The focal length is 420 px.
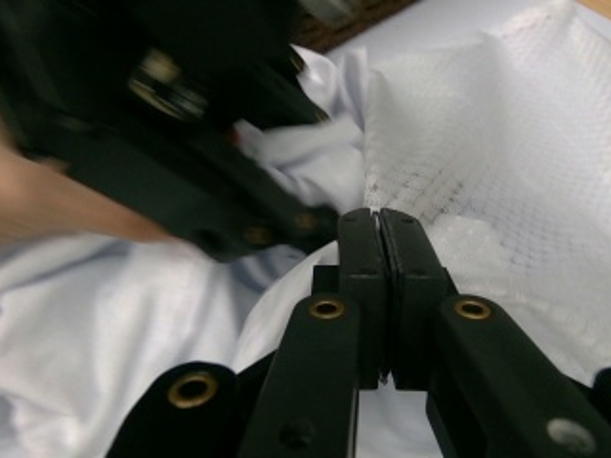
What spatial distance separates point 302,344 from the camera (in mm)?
63

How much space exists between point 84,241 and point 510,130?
0.24 m

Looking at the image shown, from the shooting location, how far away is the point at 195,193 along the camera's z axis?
0.347 feet

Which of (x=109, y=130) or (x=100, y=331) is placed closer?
(x=109, y=130)

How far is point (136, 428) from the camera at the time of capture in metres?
0.05

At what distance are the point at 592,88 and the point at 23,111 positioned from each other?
306 mm

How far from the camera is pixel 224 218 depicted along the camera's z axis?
0.12 meters

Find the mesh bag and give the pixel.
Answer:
(547,182)

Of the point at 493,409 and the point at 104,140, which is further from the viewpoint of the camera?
the point at 104,140

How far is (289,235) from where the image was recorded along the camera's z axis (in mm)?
132

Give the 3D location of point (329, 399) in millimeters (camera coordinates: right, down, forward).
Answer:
(3, 22, 53)

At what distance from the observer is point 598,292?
0.600 ft

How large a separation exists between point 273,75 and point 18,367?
0.472 ft

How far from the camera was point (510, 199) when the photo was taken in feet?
0.71

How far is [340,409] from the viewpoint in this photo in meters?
0.05

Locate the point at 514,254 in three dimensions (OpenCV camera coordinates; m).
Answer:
(0.103, 0.013, 0.195)

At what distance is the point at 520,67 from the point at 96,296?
0.29m

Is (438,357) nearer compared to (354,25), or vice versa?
(438,357)
